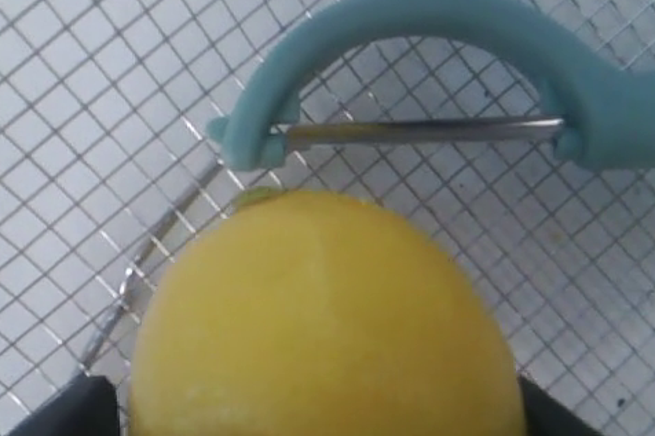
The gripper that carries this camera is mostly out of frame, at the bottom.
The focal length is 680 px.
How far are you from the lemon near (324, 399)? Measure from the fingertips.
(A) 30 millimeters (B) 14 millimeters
(A)
